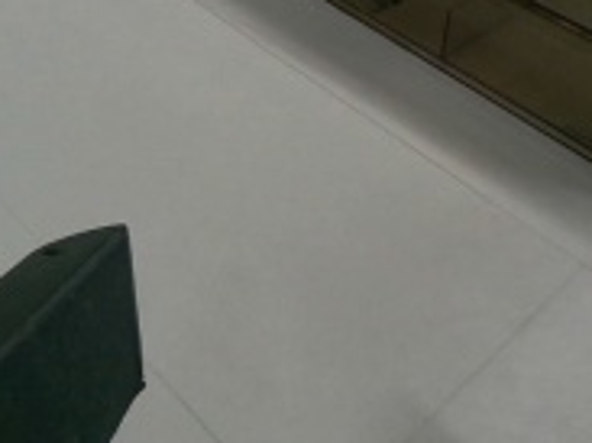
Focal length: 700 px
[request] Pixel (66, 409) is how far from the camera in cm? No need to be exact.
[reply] about 8 centimeters
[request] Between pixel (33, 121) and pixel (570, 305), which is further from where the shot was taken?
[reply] pixel (33, 121)
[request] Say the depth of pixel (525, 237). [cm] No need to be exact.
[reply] about 17 centimeters
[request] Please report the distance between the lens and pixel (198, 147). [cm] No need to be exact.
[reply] about 20 centimeters
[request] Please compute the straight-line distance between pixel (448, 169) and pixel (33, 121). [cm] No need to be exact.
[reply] about 12 centimeters
